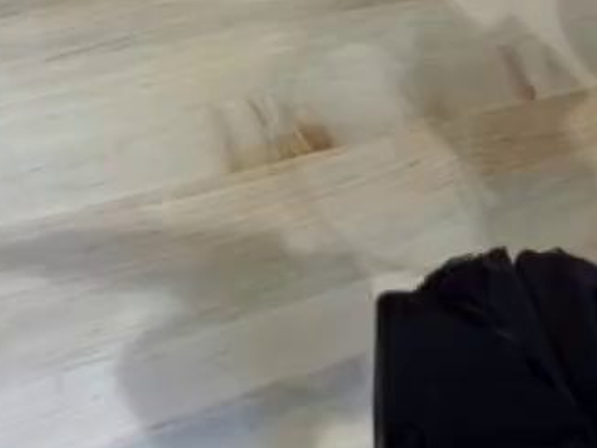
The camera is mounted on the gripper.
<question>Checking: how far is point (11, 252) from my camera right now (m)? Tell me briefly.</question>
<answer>The distance between the lens and point (11, 252) is 0.402 metres.</answer>
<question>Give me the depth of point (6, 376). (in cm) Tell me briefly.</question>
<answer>Along the camera's viewing axis, point (6, 376) is 39.6 centimetres out.</answer>
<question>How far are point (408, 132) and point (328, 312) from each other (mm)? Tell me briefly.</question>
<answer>The direct distance between point (408, 132) and point (328, 312) works out to 138 millimetres.</answer>
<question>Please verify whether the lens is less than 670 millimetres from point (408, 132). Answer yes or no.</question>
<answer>Yes.</answer>
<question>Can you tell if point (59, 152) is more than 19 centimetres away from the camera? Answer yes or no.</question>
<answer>Yes.</answer>
